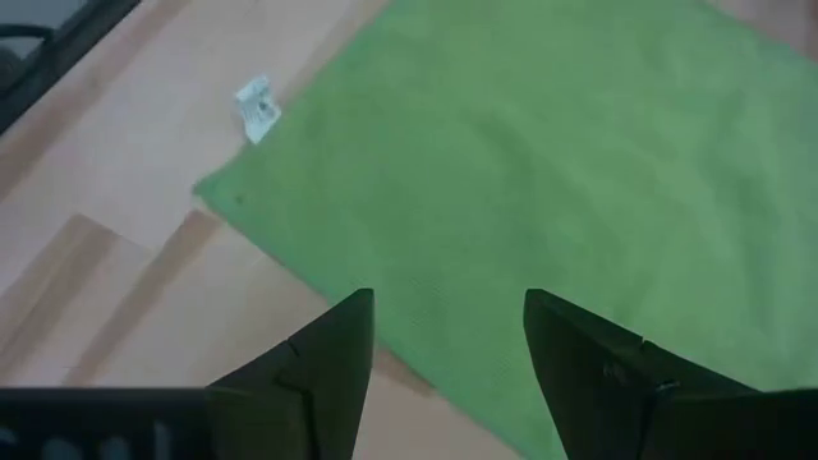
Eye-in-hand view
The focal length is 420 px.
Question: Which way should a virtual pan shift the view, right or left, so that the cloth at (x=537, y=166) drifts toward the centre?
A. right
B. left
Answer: A. right

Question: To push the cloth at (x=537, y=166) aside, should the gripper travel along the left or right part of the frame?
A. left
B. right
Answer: B. right

